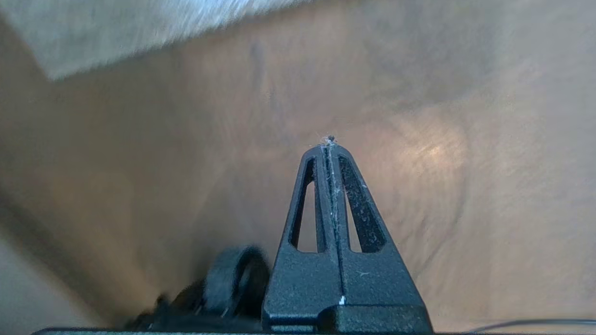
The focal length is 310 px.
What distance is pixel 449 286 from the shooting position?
0.493 metres

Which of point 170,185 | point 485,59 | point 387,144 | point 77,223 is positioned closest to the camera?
point 485,59

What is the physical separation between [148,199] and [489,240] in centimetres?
58.3

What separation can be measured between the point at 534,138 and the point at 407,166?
0.138 m

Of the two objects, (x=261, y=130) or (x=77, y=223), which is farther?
(x=77, y=223)

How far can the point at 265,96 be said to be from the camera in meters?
0.410

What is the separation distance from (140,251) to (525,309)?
758mm

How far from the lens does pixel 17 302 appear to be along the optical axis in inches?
30.00

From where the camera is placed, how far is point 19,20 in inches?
17.20

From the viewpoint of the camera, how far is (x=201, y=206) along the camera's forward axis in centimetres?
57.1

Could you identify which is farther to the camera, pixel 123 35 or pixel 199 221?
pixel 199 221

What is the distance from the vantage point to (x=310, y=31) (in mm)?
346

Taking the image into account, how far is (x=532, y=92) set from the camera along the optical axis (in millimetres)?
308

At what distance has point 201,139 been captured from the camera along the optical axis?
48.3 cm

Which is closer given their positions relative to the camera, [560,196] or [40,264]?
[560,196]

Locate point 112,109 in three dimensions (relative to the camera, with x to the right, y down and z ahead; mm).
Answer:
(-296, -93, 496)

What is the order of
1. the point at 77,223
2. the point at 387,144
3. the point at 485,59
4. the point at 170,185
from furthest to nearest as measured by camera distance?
the point at 77,223, the point at 170,185, the point at 387,144, the point at 485,59

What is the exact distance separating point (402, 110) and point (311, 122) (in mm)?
115

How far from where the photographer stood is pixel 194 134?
48.1cm

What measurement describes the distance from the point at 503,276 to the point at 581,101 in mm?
271

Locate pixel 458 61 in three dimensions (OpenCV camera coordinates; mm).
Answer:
(165, -109, 315)

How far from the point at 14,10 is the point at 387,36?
0.502 meters

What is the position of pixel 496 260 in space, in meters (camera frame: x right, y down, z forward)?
(0.284, 0.132, 0.436)
